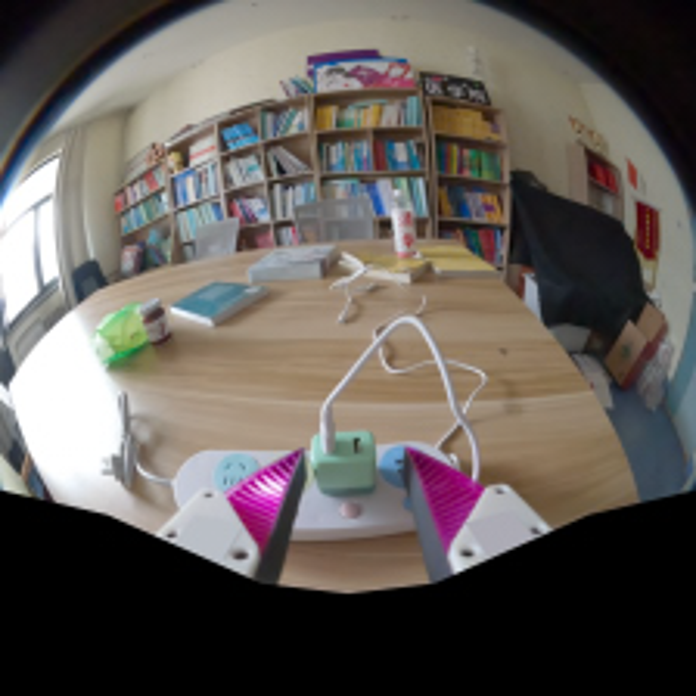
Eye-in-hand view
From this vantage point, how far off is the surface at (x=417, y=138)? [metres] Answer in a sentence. From the viewpoint of this photo, the surface at (x=417, y=138) is 1.492 metres away.
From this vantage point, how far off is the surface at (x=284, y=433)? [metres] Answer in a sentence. From the viewpoint of this photo, the surface at (x=284, y=433) is 0.276 metres away.
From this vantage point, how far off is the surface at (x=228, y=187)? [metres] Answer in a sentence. From the viewpoint of this photo, the surface at (x=228, y=187) is 1.782 metres away.
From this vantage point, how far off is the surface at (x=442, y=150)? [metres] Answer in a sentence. From the viewpoint of this photo, the surface at (x=442, y=150) is 1.483 metres away.
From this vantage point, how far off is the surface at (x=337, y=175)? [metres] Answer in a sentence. From the viewpoint of this photo, the surface at (x=337, y=175) is 1.682 metres away.
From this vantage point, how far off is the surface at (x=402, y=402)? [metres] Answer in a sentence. From the viewpoint of this photo, the surface at (x=402, y=402) is 0.302 metres away.
